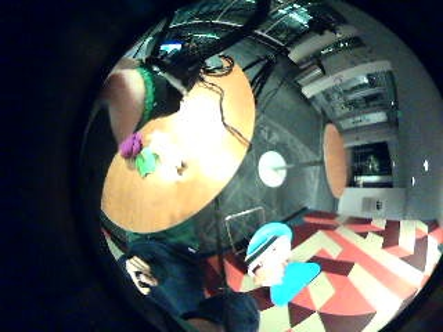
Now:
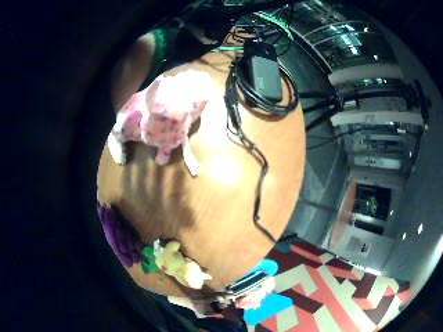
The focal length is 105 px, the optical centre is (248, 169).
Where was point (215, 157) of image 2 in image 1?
[192, 94]
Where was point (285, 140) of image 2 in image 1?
[231, 85]
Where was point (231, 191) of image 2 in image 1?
[203, 107]
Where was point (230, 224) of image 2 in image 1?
[205, 124]
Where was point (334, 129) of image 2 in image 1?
[310, 100]
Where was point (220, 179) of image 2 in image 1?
[196, 102]
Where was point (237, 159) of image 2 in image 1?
[203, 94]
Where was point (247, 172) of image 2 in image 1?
[210, 98]
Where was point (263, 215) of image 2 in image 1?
[228, 121]
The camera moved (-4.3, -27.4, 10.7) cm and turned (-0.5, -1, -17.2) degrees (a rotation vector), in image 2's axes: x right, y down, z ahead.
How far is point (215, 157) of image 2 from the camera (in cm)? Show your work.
Same point in image 1: (192, 94)
Lens distortion: too large to triangulate
Depth ≈ 16.5 cm
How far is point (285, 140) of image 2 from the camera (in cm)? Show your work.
Same point in image 1: (231, 85)
Lens distortion: too large to triangulate
Depth ≈ 23.0 cm
